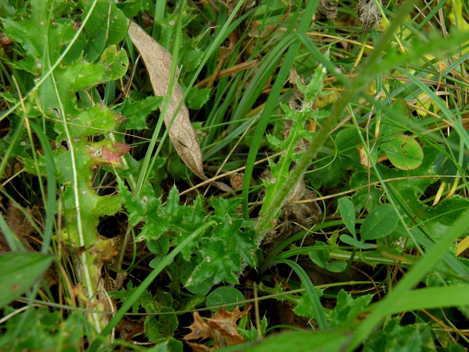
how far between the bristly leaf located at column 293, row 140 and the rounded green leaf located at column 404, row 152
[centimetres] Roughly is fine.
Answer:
6
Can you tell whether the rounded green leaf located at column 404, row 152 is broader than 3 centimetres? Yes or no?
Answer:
No
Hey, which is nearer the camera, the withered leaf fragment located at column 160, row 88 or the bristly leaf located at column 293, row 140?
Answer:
bristly leaf
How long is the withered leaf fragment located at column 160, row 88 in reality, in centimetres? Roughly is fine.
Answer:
9
